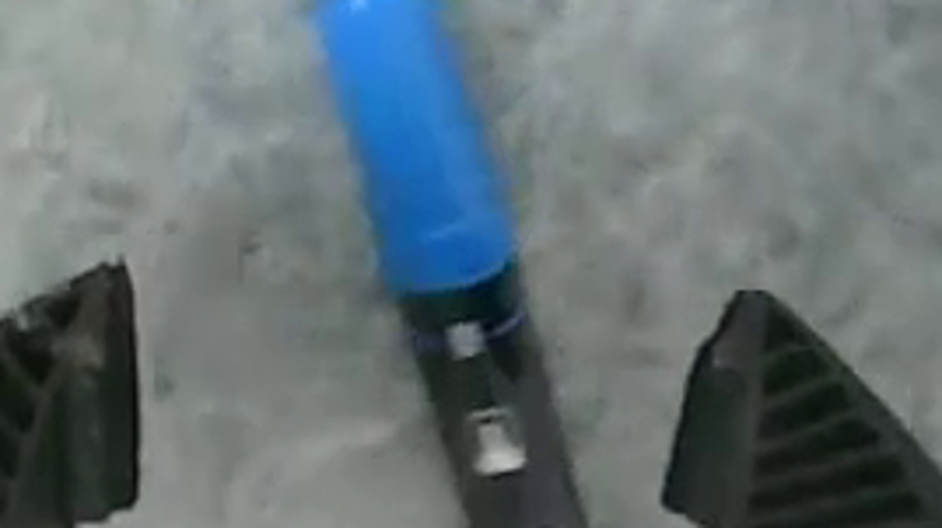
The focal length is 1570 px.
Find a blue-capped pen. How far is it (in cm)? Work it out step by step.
Position in the image: (411, 106)
Edge pixels: (441, 446), (556, 414)
Apparent size = √((556 − 441)² + (446 − 414)²) = 119 px
Real size ≈ 1.0 cm
Distance = focal length × real size / apparent size = 1570 × 1.0 / 119 = 13.2 cm
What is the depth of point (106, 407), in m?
0.121
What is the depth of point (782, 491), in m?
0.103
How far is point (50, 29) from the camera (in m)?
0.128
